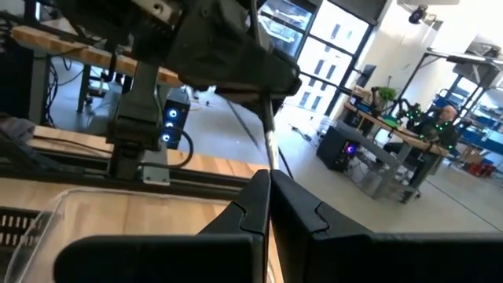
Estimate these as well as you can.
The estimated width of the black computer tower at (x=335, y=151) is forty-six centimetres.
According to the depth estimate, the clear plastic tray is thirty-nine centimetres from the camera.
